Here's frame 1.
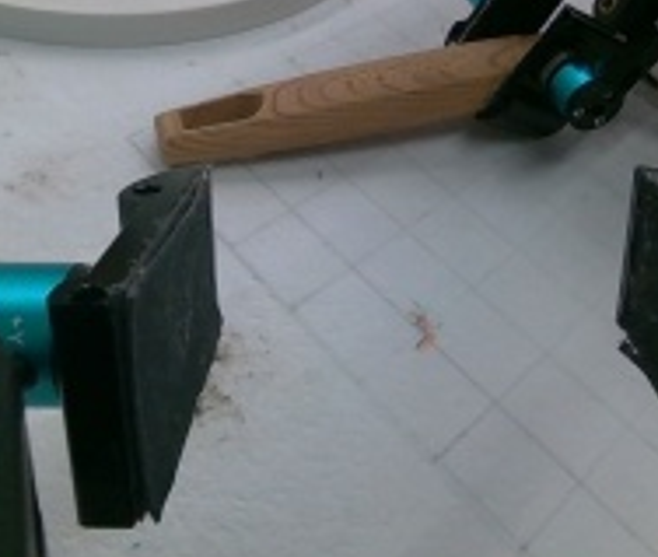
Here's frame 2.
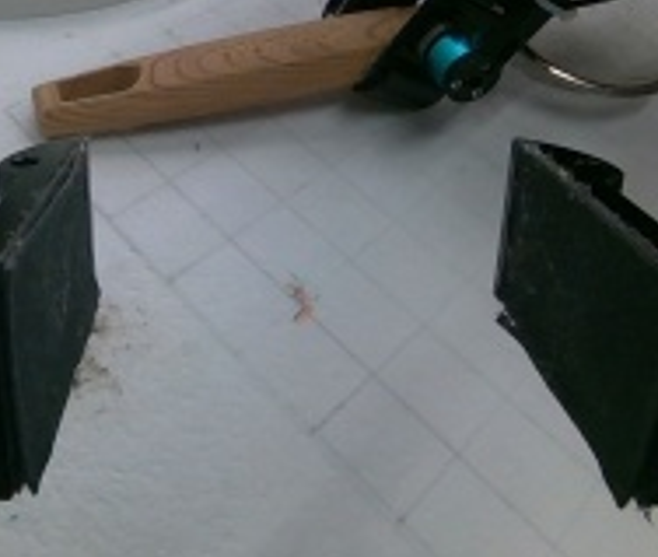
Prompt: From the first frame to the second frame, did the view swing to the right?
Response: yes

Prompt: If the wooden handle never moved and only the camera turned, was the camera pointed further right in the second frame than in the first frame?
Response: yes

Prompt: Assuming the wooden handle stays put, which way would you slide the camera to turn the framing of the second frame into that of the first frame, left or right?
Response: left

